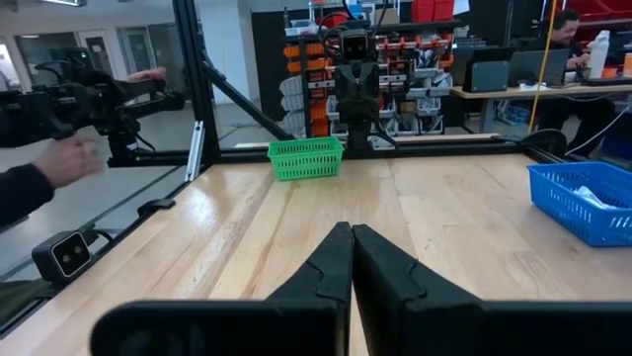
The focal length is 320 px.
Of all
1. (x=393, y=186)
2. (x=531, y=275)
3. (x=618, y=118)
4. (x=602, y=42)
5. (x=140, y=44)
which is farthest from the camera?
(x=140, y=44)

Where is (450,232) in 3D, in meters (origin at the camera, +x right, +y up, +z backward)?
(0.179, -0.071, -0.435)

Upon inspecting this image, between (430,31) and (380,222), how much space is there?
2047 millimetres

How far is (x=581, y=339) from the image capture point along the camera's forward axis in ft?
0.117

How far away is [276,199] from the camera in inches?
22.56

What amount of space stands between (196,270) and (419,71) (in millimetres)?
2025

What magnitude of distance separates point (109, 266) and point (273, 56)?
3640 mm

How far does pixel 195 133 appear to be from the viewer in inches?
29.09

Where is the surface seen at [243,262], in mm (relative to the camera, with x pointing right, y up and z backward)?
(-96, -103, -405)

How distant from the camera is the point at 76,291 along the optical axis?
0.372 m

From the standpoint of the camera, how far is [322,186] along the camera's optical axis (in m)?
0.617

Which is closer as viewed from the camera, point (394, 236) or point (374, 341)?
point (374, 341)

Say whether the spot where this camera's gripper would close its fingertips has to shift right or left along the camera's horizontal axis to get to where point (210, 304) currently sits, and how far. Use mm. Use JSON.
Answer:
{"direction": "left", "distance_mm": 22}

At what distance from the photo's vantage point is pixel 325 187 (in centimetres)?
61.1

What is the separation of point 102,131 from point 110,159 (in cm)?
8.0

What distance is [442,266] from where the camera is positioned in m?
0.370

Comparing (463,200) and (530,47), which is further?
(530,47)

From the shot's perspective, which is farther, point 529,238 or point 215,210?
point 215,210

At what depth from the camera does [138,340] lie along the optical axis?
1.42 inches

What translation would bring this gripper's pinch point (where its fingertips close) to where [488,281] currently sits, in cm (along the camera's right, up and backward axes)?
(17.1, -8.9, -23.2)

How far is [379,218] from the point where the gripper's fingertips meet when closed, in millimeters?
388

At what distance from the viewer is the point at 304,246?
0.429 meters

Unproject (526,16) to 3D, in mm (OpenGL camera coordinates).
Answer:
(2099, 1661, -3207)

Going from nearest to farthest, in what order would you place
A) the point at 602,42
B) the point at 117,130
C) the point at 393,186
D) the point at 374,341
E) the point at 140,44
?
1. the point at 374,341
2. the point at 393,186
3. the point at 117,130
4. the point at 602,42
5. the point at 140,44

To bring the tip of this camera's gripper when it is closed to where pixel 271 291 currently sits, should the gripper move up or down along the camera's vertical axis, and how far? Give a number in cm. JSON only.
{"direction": "down", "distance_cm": 10.3}

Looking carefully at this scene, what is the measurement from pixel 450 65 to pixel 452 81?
102mm

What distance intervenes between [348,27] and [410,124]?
68.30 inches
